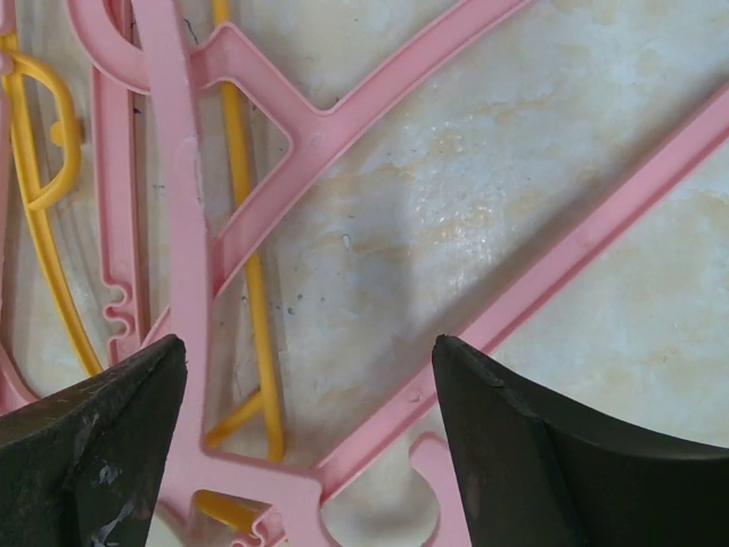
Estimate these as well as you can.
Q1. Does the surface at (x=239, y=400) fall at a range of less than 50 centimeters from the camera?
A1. Yes

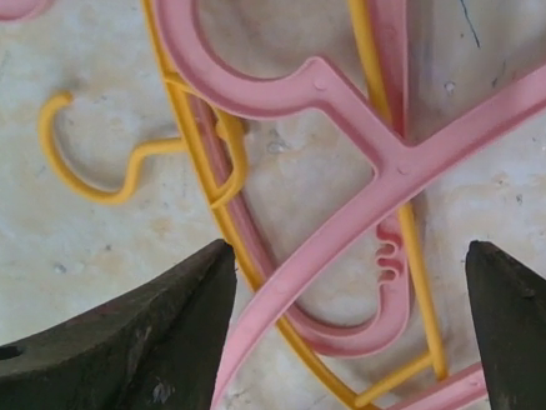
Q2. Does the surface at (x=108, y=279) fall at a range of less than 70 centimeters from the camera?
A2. Yes

